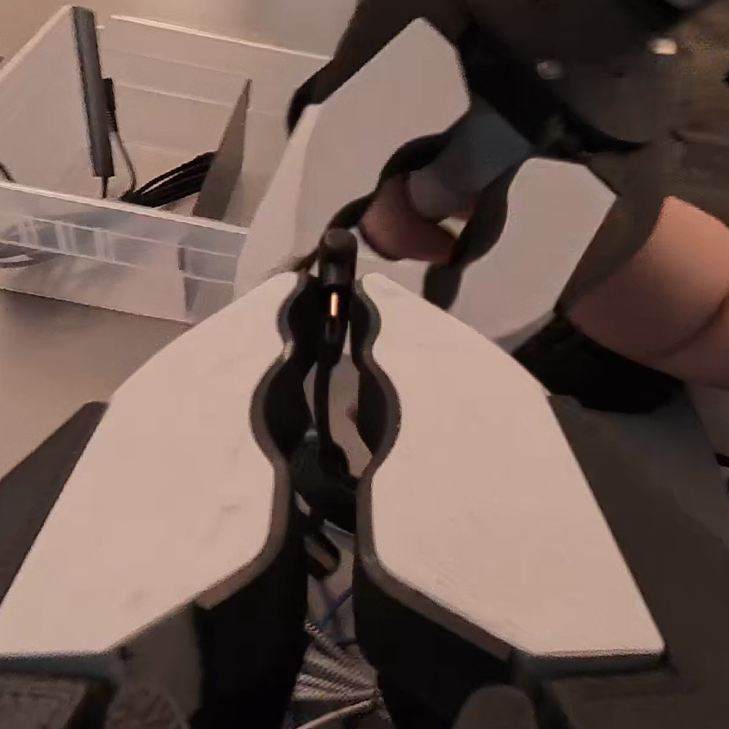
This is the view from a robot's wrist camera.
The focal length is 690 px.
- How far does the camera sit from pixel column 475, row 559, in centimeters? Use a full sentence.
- In camera coordinates, pixel column 475, row 559 has a depth of 7.4 cm.
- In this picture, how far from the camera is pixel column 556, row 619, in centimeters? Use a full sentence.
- The z-distance from the camera to pixel column 556, row 619 is 6.9 cm.
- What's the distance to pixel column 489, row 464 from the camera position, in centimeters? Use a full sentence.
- Pixel column 489, row 464 has a depth from the camera of 8.6 cm.
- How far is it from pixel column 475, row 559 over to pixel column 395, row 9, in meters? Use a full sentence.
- From pixel column 475, row 559 to pixel column 395, row 9 it is 0.150 m.
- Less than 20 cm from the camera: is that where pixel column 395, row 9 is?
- yes
